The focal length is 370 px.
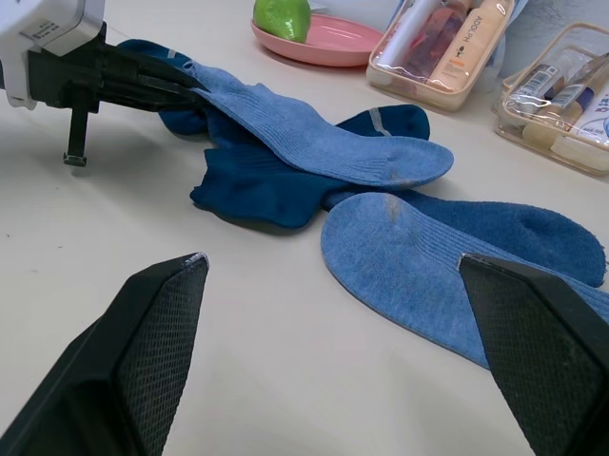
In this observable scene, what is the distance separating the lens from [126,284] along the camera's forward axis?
72 mm

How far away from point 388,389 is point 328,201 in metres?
0.123

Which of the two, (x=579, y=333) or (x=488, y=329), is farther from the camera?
(x=488, y=329)

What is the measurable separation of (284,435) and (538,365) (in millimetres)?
91

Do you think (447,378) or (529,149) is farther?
(529,149)

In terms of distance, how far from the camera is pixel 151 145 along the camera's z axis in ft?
0.908

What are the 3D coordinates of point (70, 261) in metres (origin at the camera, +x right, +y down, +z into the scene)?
(-0.116, 0.017, 0.183)

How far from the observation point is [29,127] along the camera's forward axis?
0.890 feet

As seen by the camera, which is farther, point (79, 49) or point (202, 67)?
point (202, 67)

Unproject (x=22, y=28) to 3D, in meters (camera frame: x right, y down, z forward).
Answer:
(-0.131, -0.093, 0.170)

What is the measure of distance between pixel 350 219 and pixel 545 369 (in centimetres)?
15.6

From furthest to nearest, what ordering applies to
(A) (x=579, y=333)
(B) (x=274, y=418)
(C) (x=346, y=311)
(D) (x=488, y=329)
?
(C) (x=346, y=311) > (B) (x=274, y=418) > (D) (x=488, y=329) > (A) (x=579, y=333)

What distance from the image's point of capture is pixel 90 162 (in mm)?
249

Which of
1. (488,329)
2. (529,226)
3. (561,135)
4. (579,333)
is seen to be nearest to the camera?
(579,333)

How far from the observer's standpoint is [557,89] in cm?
36.4

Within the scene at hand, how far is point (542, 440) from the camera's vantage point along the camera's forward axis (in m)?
0.068

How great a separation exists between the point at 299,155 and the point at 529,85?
0.897 ft

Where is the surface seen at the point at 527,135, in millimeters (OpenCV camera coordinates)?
(216, -90, 355)

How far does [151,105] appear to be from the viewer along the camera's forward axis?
0.262 metres

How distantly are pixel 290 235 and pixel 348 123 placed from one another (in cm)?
15.8

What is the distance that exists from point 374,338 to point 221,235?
0.102 metres

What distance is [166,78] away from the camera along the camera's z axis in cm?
25.0

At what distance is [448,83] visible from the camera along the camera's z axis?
388 millimetres
